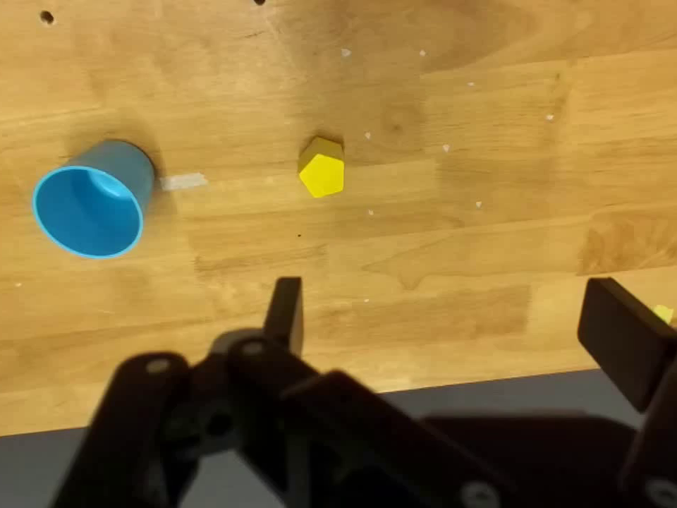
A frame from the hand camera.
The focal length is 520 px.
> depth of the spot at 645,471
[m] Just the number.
0.070
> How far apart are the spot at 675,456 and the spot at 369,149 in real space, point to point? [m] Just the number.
0.412
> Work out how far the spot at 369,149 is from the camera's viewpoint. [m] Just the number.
0.465
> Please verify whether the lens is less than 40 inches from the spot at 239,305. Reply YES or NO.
YES
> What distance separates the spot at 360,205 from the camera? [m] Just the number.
0.495
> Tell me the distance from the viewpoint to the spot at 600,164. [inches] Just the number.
19.0
